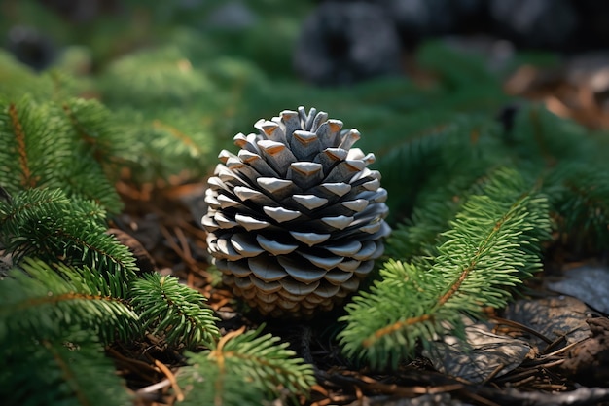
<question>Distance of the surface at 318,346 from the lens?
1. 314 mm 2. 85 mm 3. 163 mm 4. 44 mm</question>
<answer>1</answer>
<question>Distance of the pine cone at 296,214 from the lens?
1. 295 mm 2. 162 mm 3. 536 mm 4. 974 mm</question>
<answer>1</answer>
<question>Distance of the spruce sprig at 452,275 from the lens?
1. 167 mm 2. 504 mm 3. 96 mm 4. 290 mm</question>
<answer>4</answer>
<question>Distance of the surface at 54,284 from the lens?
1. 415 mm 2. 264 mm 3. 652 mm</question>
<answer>2</answer>
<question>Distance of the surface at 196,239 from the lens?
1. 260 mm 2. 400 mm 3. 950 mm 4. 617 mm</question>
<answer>2</answer>
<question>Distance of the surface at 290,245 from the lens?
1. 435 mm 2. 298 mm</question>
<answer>2</answer>
